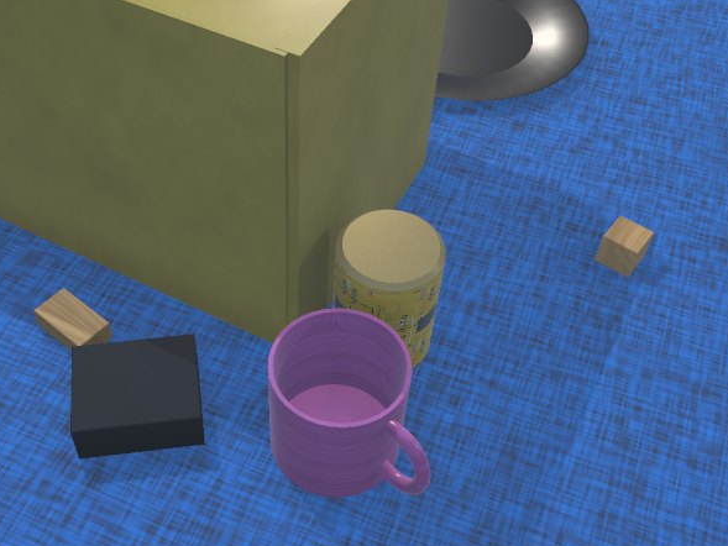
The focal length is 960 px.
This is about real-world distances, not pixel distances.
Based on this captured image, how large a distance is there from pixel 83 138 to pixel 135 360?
0.158 meters

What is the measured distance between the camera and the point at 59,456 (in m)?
0.650

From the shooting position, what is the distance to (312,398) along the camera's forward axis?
0.689 meters

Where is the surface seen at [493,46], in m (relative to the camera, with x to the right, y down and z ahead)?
(0.129, -0.227, 0.969)

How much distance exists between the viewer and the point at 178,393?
64.6 cm

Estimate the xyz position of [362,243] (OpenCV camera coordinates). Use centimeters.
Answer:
(-0.1, -1.9, 64.5)

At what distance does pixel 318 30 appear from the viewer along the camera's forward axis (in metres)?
0.528

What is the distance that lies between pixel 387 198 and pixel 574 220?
0.163 meters

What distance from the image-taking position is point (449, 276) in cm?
77.6

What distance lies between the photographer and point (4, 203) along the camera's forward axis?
2.517 feet

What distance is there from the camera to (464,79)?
0.928m

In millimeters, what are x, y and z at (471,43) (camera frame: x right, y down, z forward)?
(107, -230, 970)

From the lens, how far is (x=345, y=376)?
0.688m

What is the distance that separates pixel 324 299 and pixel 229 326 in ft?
0.250

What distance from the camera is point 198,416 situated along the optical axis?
63.5 cm
